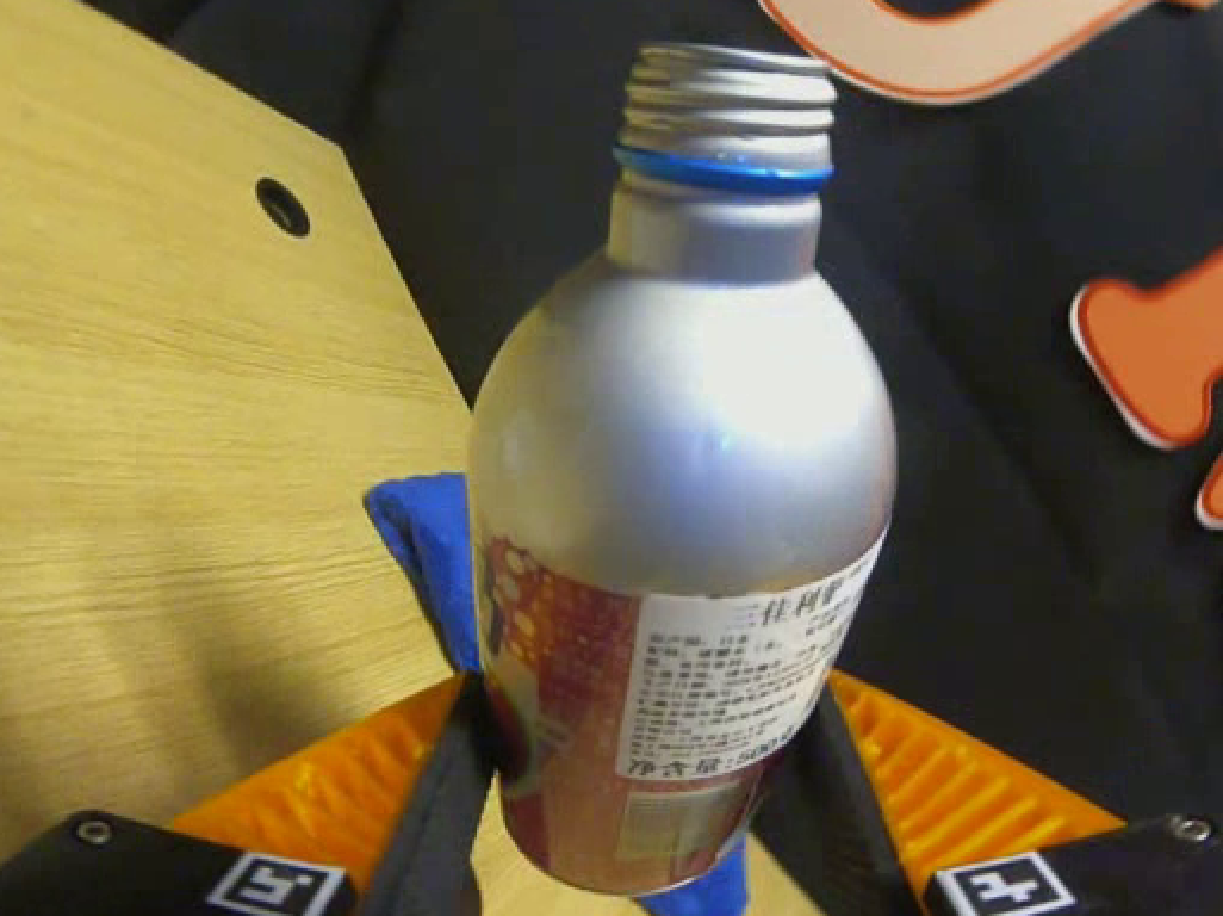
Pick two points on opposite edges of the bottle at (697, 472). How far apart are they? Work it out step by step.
Physical size ≈ 5.4 cm
Endpoints: (468, 472), (897, 472)
Size in pixels = 897 - 468 = 429 px
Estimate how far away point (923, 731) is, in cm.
11.0
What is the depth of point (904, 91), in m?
0.385
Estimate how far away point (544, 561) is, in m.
0.088
